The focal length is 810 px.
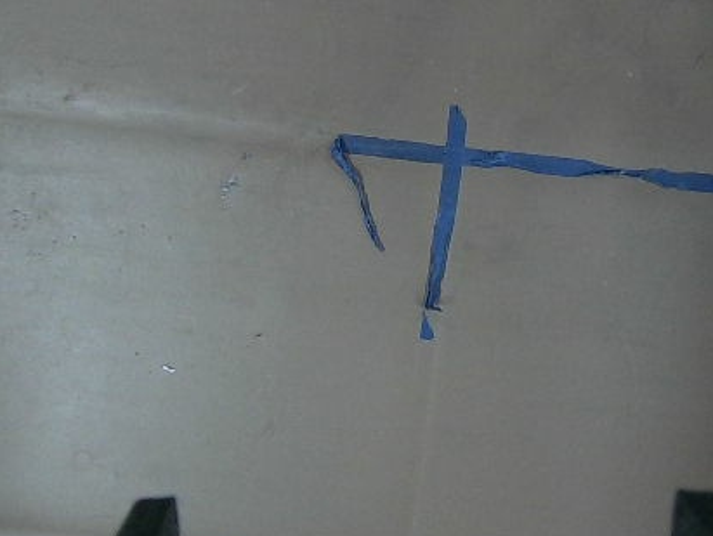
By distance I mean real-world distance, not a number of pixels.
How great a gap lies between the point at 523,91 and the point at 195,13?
0.586 feet

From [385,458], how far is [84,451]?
0.17 meters

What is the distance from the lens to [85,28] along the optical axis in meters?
0.42

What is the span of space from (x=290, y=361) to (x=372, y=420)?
57mm

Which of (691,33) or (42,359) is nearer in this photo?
(691,33)

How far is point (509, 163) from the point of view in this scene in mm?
433

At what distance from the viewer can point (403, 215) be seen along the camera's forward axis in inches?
17.22

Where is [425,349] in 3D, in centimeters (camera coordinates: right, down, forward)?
(3.8, 4.5, 45.0)

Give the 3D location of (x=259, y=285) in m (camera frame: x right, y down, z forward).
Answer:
(-0.053, 0.009, 0.444)

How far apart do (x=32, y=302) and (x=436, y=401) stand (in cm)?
23.0

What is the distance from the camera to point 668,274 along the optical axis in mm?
443

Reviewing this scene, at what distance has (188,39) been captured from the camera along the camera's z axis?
421 millimetres

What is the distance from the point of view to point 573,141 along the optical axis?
1.413ft

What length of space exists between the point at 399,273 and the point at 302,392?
0.09 m

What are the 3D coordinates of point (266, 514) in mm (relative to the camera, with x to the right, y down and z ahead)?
(-51, 140, 467)

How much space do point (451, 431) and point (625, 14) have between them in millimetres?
245

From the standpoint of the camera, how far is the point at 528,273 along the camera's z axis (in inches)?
17.44

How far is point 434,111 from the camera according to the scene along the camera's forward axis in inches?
16.84

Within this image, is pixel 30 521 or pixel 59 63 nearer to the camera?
pixel 59 63

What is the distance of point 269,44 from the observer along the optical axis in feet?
1.38

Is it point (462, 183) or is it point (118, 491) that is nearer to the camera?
point (462, 183)
